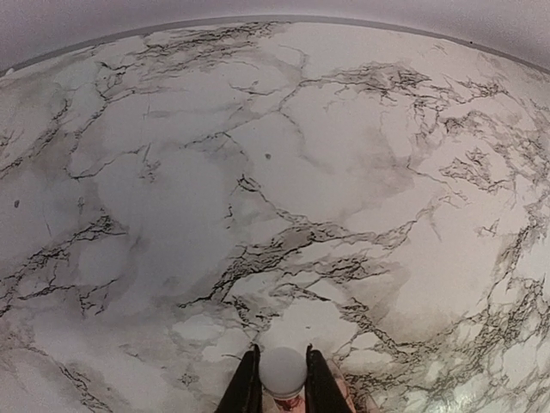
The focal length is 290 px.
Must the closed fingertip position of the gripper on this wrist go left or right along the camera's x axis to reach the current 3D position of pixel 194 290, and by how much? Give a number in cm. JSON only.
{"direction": "left", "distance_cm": 4.8}

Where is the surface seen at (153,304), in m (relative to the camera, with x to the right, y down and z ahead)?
(-0.070, 0.051, 0.145)

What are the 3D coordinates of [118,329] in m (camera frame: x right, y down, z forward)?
(-0.091, 0.066, 0.137)

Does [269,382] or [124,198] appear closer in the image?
[269,382]

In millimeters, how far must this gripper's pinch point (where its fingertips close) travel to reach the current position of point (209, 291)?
72

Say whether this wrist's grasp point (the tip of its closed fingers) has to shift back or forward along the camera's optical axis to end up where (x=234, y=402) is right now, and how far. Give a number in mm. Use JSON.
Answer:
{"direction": "back", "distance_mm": 32}

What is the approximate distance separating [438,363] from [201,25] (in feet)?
1.04

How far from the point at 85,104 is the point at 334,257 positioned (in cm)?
20.3

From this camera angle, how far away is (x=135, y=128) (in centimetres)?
17.0

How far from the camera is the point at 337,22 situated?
0.23 meters

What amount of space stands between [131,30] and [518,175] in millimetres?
390

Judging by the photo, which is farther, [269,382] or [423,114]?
[423,114]

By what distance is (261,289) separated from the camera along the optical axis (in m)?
0.16

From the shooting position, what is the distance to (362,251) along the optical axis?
173 millimetres

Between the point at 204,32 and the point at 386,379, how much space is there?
0.29 metres

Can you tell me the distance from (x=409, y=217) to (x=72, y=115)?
250mm

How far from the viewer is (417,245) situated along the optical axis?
18.0 centimetres

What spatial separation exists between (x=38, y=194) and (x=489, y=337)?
343mm

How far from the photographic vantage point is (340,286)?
0.17m

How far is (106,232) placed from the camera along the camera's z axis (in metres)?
0.15

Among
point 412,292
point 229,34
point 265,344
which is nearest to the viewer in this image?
point 265,344

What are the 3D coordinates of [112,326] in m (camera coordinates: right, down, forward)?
(-0.095, 0.065, 0.137)

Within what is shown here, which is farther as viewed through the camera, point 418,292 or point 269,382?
point 418,292

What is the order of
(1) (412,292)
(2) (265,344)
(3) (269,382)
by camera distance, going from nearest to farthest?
(3) (269,382)
(2) (265,344)
(1) (412,292)

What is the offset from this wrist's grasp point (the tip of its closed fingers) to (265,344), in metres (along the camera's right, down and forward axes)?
(-0.009, 0.020, 0.056)

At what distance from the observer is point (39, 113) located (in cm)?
16.1

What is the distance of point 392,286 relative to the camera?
0.557 ft
